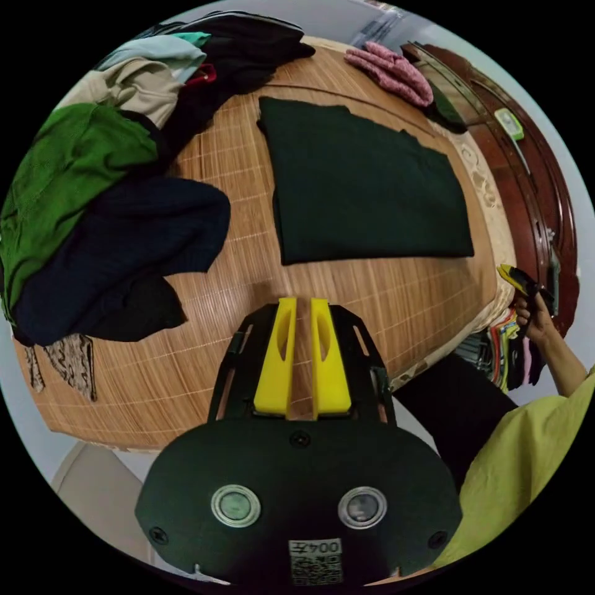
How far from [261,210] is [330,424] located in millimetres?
271

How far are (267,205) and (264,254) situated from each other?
0.256ft

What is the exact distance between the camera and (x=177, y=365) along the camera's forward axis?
0.725ft

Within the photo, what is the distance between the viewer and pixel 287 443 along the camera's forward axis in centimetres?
4.4

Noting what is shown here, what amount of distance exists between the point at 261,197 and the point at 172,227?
0.139 meters

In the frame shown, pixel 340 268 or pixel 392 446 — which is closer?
pixel 392 446

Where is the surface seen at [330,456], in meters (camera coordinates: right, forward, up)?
(0.009, 0.041, -0.046)

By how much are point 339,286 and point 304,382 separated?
166 mm

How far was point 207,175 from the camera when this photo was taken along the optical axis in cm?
20.8

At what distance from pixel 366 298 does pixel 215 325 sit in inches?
9.32

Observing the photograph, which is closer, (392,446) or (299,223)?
(392,446)

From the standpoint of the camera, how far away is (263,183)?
0.234 m

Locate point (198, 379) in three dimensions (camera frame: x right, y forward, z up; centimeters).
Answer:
(-15.7, 23.0, -11.5)

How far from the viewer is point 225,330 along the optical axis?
240mm

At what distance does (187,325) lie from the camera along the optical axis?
223 mm

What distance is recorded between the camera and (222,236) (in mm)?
222

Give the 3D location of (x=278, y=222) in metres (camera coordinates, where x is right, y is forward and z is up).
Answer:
(-0.032, 0.244, 0.123)

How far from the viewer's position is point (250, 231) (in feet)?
0.781

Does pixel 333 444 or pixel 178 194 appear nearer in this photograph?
pixel 333 444

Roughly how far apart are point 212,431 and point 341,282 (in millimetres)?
256

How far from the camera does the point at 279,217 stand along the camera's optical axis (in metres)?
0.245
